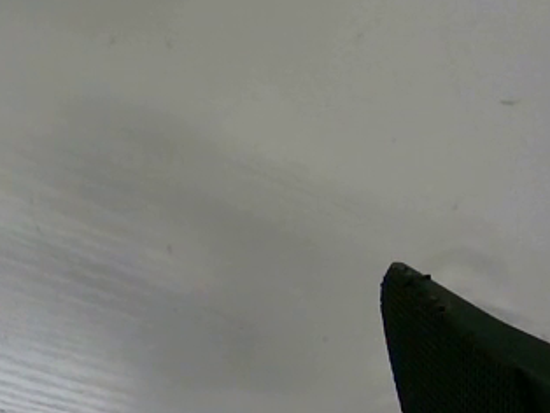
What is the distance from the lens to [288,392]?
31.6cm

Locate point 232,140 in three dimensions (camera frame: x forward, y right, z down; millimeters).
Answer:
(275, -18, -26)

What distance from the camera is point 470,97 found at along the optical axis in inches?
13.19

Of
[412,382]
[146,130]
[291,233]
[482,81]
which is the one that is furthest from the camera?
[482,81]

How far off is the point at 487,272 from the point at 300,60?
6.30 inches

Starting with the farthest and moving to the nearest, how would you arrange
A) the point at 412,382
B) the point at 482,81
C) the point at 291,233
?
the point at 482,81 > the point at 291,233 > the point at 412,382

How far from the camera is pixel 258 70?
0.900 feet

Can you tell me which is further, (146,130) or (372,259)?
(372,259)

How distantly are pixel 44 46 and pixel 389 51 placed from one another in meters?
0.150

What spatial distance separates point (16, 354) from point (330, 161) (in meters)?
0.150

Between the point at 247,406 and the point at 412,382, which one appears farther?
the point at 247,406

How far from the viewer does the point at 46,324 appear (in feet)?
0.823

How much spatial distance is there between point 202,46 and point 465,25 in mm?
134

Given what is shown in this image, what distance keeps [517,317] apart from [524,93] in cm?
12.1

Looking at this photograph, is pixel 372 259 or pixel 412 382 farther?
pixel 372 259

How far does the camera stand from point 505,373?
9.1cm

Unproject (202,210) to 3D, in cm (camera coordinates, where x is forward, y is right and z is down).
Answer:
(27.4, -2.9, 0.2)

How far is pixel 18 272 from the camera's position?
0.241m

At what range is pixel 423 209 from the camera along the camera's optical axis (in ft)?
1.097

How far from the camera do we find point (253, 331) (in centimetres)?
29.9

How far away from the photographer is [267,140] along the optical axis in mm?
283

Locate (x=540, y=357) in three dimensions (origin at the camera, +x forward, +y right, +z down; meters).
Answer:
(0.097, 0.036, 0.020)
